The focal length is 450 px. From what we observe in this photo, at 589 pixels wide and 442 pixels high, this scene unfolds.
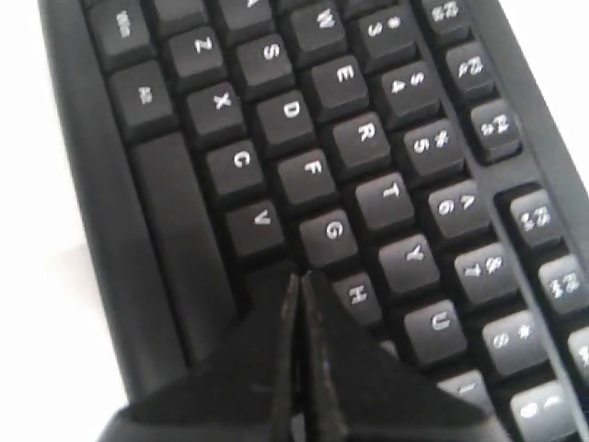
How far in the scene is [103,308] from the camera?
0.14m

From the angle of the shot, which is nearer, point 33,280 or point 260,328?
point 260,328

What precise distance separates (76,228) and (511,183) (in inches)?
5.35

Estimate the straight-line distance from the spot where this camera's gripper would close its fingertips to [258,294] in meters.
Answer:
0.02

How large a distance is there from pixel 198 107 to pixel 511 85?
9.5 centimetres

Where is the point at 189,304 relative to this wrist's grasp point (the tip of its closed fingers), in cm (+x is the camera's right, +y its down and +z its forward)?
(-3.1, -0.5, 0.9)

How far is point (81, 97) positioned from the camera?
0.14 m

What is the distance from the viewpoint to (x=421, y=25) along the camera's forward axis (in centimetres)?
14.1

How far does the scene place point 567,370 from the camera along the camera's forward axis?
12.4 cm

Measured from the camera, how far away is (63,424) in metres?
0.14

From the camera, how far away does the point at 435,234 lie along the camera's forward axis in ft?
0.43

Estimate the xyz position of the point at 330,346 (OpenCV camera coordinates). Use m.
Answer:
(0.006, 0.025, 0.078)

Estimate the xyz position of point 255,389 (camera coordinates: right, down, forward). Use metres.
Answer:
(-0.005, 0.025, 0.062)

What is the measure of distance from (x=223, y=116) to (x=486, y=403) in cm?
10.9

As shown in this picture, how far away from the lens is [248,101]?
0.14 metres

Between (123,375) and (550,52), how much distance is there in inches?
6.94

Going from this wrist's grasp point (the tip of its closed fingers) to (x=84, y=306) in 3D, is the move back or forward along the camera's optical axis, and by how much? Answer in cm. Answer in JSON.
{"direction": "forward", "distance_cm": 2.4}

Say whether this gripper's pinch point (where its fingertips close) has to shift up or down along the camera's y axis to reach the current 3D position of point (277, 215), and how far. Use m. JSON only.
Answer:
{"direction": "up", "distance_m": 0.030}

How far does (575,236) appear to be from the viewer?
0.13 metres

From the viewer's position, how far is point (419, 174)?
13.2 cm

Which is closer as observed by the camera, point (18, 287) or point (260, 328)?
point (260, 328)

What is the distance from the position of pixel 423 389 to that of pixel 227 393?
0.03 m

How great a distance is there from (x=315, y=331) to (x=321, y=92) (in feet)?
0.25

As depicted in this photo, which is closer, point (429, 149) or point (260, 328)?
point (260, 328)

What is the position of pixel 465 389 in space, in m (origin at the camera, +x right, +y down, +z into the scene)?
(0.046, 0.050, 0.123)
